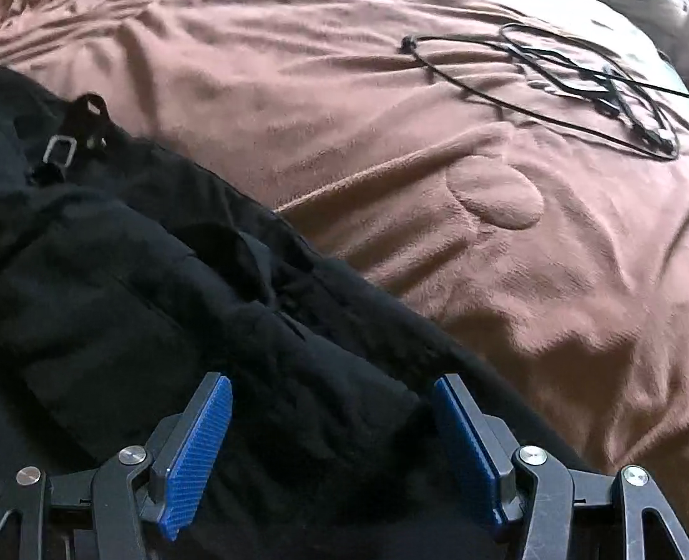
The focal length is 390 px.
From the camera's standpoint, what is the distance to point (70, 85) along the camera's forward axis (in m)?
0.221

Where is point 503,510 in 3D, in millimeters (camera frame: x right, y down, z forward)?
(31, 45, 63)

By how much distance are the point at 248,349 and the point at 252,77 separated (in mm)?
180

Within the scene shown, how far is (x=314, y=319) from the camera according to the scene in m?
0.140

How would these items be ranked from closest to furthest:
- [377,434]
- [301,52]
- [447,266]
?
[377,434], [447,266], [301,52]

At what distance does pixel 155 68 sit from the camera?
0.225 m

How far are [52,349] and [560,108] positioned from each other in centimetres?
35.3

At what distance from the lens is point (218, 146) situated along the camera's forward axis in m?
0.193

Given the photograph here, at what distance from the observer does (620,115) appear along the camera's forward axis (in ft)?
0.885

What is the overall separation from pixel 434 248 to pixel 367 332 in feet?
0.183

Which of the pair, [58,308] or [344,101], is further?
[344,101]

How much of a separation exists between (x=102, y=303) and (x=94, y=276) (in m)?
0.013

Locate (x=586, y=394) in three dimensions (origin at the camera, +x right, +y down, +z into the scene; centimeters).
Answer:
(10.5, 4.9, 14.3)

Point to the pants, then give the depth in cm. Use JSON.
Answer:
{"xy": [100, 285], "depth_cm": 13.5}

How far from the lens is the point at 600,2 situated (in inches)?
25.90

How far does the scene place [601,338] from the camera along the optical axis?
151 mm

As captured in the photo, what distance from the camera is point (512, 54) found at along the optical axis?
290 mm

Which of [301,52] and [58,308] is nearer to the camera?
[58,308]
